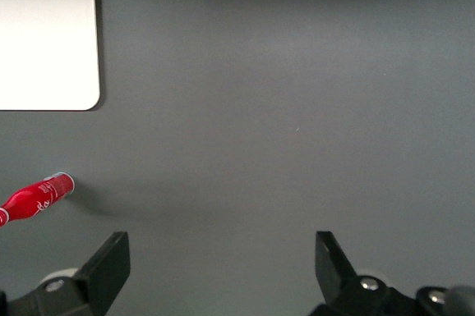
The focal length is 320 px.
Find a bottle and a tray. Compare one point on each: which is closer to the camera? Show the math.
Bottle: pixel (28, 200), depth ≈ 53.2 cm
Tray: pixel (34, 38), depth ≈ 61.4 cm
Compare the depths: 53.2 < 61.4
Closer to the camera: bottle
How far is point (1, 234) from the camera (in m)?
0.674
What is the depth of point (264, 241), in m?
0.659
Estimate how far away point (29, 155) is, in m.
0.649
